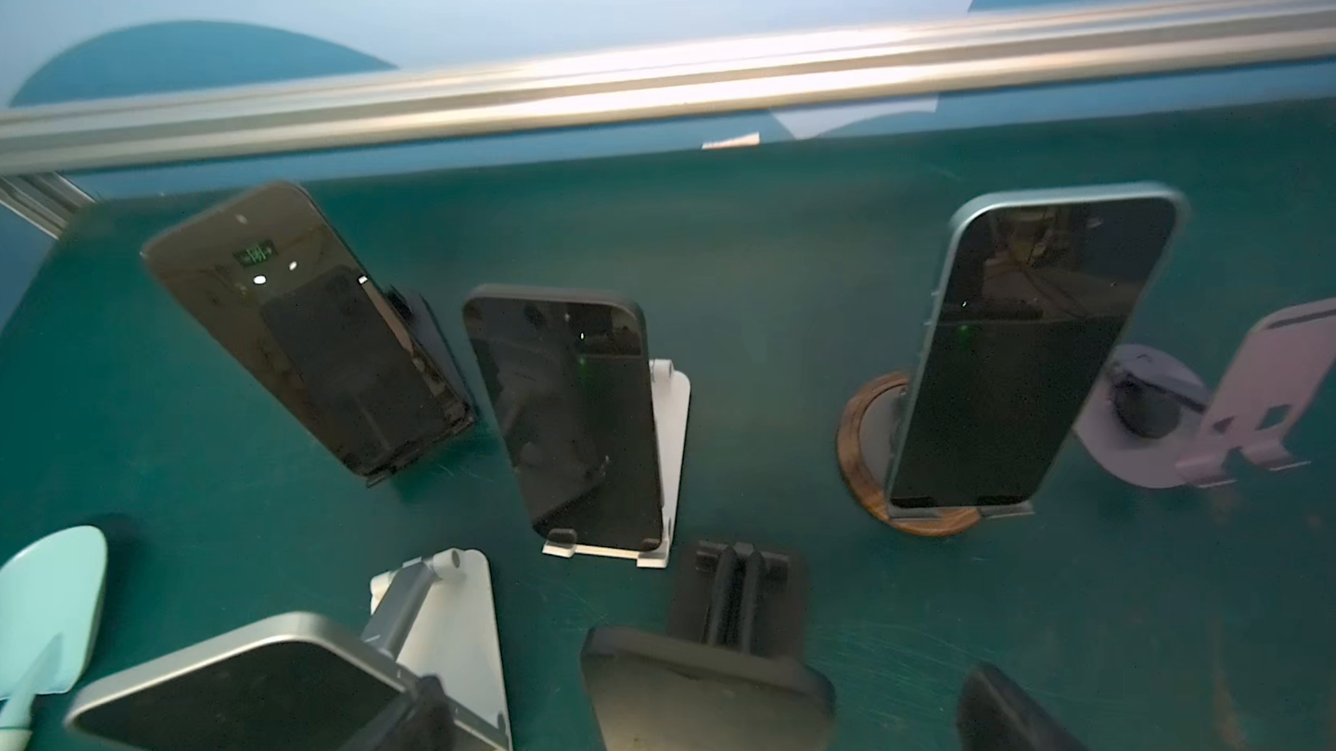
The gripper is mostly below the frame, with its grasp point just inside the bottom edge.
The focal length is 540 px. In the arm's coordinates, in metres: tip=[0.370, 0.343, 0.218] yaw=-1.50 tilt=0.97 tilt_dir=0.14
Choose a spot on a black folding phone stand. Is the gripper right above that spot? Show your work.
Black folding phone stand: at (714, 709)
Where the gripper would land: (711, 705)
Gap right in the picture ≈ 0.000 m
Gap up in the picture ≈ 0.000 m
Picture right, in the arm's axes = (cos(yaw), sin(yaw)) = (cos(-1.50), sin(-1.50)) = (0.071, -0.997)
Picture up, in the arm's axes = (-sin(yaw), cos(yaw)) = (0.997, 0.071)
Move = gap right × picture right + gap up × picture up = 0.000 × (0.071, -0.997) + 0.000 × (0.997, 0.071) = (0.000, 0.000) m
Target = tip + move = (0.370, 0.343) + (0.000, 0.000) = (0.370, 0.343) m
Length of the move = √(0.000² + 0.000²) = 0.000 m
Lined up (within 0.02 m)? 0.000 < 0.02, so yes
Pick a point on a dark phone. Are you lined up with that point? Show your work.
Dark phone: at (560, 345)
Where the gripper would land: (711, 705)
Gap right in the picture ≈ -0.055 m
Gap up in the picture ≈ 0.116 m
Picture right, in the arm's axes = (cos(yaw), sin(yaw)) = (cos(-1.50), sin(-1.50)) = (0.071, -0.997)
Picture up, in the arm's axes = (-sin(yaw), cos(yaw)) = (0.997, 0.071)
Move = gap right × picture right + gap up × picture up = -0.055 × (0.071, -0.997) + 0.116 × (0.997, 0.071) = (0.112, 0.063) m
Target = tip + move = (0.370, 0.343) + (0.112, 0.063) = (0.482, 0.406) m
Length of the move = √(0.112² + 0.063²) = 0.129 m
Lined up (within 0.02 m)? 0.129 ≥ 0.02, so no
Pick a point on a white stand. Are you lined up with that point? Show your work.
White stand: at (671, 385)
Where the gripper would land: (711, 705)
Gap right in the picture ≈ -0.028 m
Gap up in the picture ≈ 0.166 m
Picture right, in the arm's axes = (cos(yaw), sin(yaw)) = (cos(-1.50), sin(-1.50)) = (0.071, -0.997)
Picture up, in the arm's axes = (-sin(yaw), cos(yaw)) = (0.997, 0.071)
Move = gap right × picture right + gap up × picture up = -0.028 × (0.071, -0.997) + 0.166 × (0.997, 0.071) = (0.164, 0.040) m
Target = tip + move = (0.370, 0.343) + (0.164, 0.040) = (0.534, 0.383) m
Length of the move = √(0.164² + 0.040²) = 0.169 m
Lined up (within 0.02 m)? 0.169 ≥ 0.02, so no
